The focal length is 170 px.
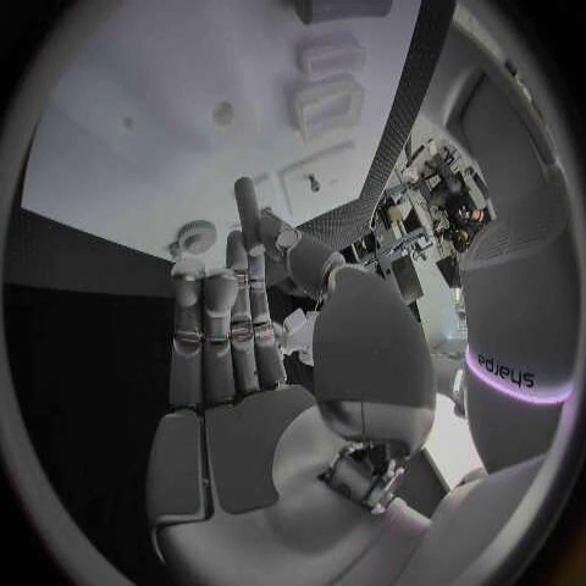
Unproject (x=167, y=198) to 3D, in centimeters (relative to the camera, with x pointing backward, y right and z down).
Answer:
(-14.5, -14.0, -8.5)

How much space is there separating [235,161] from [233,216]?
0.293 ft

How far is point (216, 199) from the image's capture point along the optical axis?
0.189 metres

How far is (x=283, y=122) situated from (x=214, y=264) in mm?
268

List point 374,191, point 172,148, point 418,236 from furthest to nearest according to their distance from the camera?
point 418,236 > point 374,191 > point 172,148

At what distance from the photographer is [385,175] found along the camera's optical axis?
28.7 cm

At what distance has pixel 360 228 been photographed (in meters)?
0.542

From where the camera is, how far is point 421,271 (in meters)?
2.443

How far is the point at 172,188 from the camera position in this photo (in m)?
0.139

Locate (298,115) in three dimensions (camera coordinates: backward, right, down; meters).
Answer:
(-0.129, 0.009, -0.142)

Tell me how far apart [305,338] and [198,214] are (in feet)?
0.850

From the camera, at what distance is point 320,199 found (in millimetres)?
286

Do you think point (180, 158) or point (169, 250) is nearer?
point (180, 158)

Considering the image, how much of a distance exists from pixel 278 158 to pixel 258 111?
0.202 feet

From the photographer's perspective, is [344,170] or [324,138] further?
[344,170]

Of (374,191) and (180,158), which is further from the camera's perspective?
(374,191)

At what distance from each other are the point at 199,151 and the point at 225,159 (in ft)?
0.097

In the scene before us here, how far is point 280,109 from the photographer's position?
0.389 feet

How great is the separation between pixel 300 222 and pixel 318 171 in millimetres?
135

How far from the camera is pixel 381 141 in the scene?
0.193m

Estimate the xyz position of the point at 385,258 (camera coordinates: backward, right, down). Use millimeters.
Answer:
(-1118, 726, -199)

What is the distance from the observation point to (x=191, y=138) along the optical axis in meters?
0.106

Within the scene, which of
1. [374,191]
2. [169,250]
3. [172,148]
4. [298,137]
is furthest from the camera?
[374,191]
